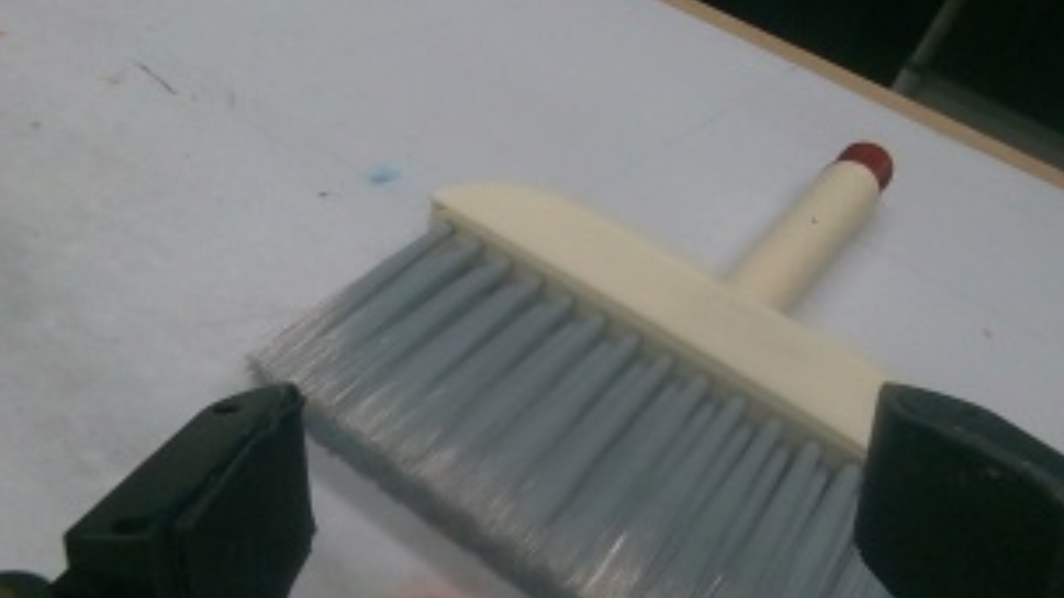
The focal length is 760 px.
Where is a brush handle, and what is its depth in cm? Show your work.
Location: (799, 243)
Endpoints: (796, 208), (841, 246)
Apparent span = √((841 - 796)² + (246 - 208)²) = 59 px
True span ≈ 2.0 cm
Depth = focal length × true span / apparent span = 760 × 2.0 / 59 = 25.8 cm
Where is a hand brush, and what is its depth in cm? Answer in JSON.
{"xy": [582, 396], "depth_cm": 17.2}
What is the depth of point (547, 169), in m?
0.267
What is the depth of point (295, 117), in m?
0.254
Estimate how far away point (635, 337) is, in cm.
18.4
